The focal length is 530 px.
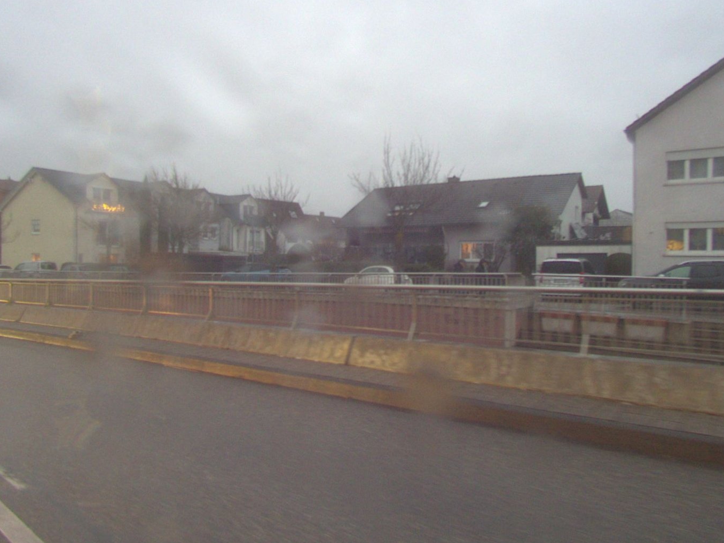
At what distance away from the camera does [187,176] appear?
4510 centimetres

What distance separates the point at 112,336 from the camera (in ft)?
32.4

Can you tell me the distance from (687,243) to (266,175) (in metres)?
17.5

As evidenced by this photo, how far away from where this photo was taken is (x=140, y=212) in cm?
4145

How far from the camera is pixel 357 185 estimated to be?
723 inches

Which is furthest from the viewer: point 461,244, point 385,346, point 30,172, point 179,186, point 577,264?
point 30,172

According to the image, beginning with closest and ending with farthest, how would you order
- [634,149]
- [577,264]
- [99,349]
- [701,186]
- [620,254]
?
[99,349], [701,186], [634,149], [620,254], [577,264]

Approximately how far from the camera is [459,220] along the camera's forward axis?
3712cm

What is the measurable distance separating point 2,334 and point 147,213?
105 feet

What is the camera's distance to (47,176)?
44056 millimetres

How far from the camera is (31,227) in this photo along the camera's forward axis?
45.0 metres

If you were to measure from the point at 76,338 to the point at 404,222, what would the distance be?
11.8 metres

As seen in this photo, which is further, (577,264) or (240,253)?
(240,253)

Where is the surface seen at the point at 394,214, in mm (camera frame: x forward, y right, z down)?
(18770, 1146, -1947)

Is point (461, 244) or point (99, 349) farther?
point (461, 244)

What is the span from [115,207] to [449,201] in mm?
37054

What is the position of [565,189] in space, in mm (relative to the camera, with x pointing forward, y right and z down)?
(36850, 13845, -5449)

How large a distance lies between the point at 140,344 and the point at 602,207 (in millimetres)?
53985

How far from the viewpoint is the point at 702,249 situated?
2134cm

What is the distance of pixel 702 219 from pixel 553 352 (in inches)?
468

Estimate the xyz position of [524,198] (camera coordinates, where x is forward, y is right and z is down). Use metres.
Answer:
(37.55, 11.27, -4.96)

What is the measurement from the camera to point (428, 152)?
64.7 ft
